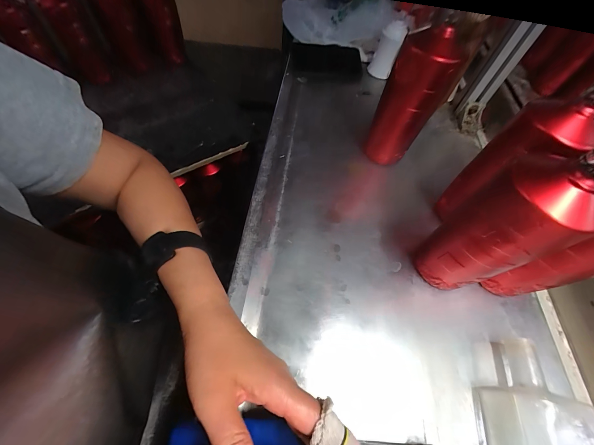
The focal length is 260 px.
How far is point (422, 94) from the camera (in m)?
0.366
